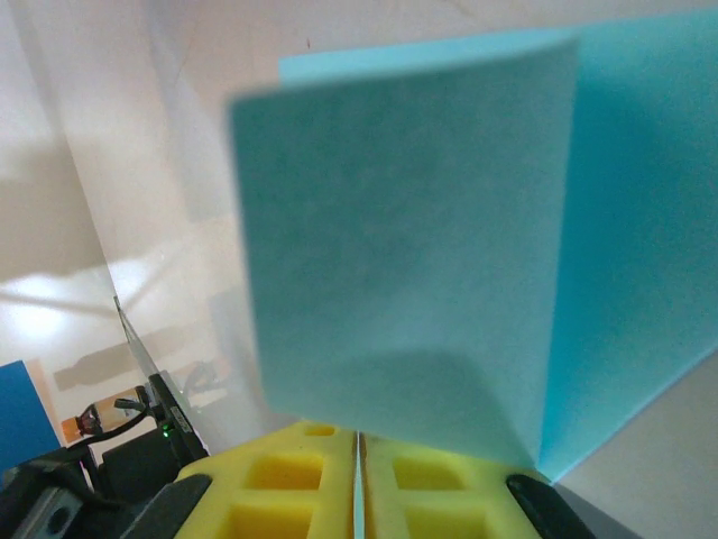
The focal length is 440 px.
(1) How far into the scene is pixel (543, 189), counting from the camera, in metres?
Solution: ~0.06 m
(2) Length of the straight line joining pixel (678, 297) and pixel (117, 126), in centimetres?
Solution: ~27 cm
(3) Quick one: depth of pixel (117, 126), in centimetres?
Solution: ~25 cm
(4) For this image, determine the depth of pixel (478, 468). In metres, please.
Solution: ~0.07 m
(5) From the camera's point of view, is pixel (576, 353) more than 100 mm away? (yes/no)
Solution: no
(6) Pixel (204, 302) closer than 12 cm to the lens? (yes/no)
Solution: no
